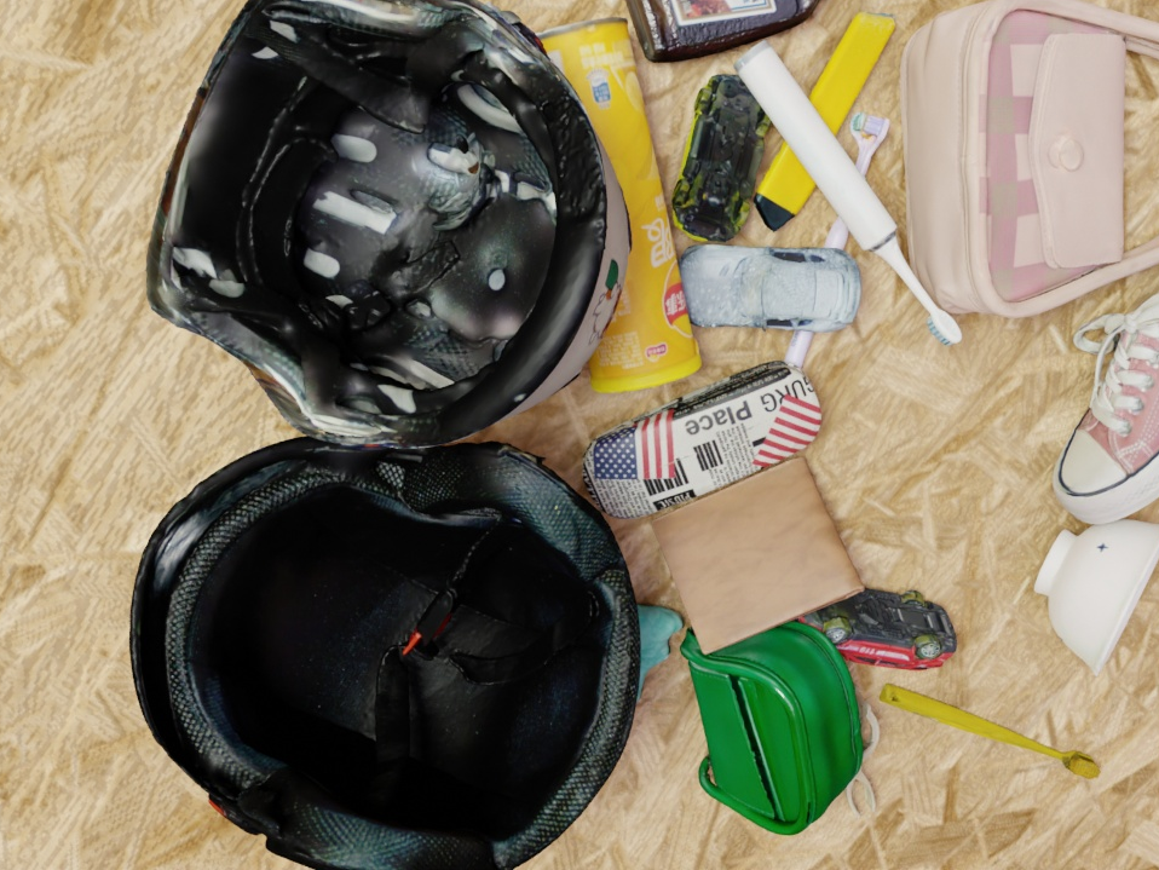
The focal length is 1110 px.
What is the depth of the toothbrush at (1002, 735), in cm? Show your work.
Edge pixels: (882, 689), (1099, 772)
Actual span across the view ≈ 17.4 cm
Span in pixels = √((1099 − 882)² + (772 − 689)²) = 232 px
Distance = focal length × actual span / span in pixels = 1110 × 17.4 / 232 = 83.2 cm
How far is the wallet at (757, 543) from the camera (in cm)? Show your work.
Edge pixels: (674, 587), (832, 520)
Actual span across the view ≈ 11.4 cm
Span in pixels = √((832 − 674)² + (587 − 520)²) = 172 px
Distance = focal length × actual span / span in pixels = 1110 × 11.4 / 172 = 73.6 cm
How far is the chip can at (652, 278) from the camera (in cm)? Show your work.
Edge pixels: (593, 19), (648, 387)
Actual span across the view ≈ 22.6 cm
Span in pixels = √((648 − 593)² + (387 − 19)²) = 372 px
Distance = focal length × actual span / span in pixels = 1110 × 22.6 / 372 = 67.4 cm
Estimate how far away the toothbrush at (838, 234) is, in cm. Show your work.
Edge pixels: (873, 115), (802, 367)
Actual span across the view ≈ 17.2 cm
Span in pixels = √((873 − 802)² + (367 − 115)²) = 262 px
Distance = focal length × actual span / span in pixels = 1110 × 17.2 / 262 = 72.9 cm
